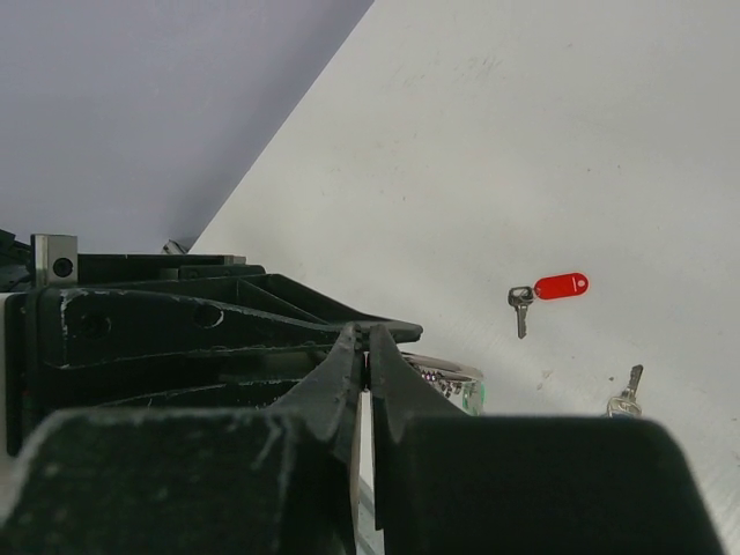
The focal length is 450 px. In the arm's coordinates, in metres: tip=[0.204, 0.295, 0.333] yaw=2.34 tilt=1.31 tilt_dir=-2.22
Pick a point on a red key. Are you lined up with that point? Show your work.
Red key: pixel (550, 288)
Going straight down, the gripper lands at: (539, 417)
Offset right in the image ≈ 0.027 m
Offset up in the image ≈ 0.120 m
Image right, in the arm's axes = (cos(yaw), sin(yaw)) = (cos(2.34), sin(2.34)) = (-0.696, 0.718)
Image up, in the arm's axes = (-sin(yaw), cos(yaw)) = (-0.718, -0.696)
Move = offset right * image right + offset up * image up = 0.027 * (-0.696, 0.718) + 0.120 * (-0.718, -0.696) = (-0.105, -0.064) m
Goal = tip + move = (0.204, 0.295) + (-0.105, -0.064) = (0.099, 0.231) m
Length of the move = sqrt((-0.105)^2 + (-0.064)^2) = 0.123 m
Lined up (within 0.02 m)? 0.123 >= 0.02, so no
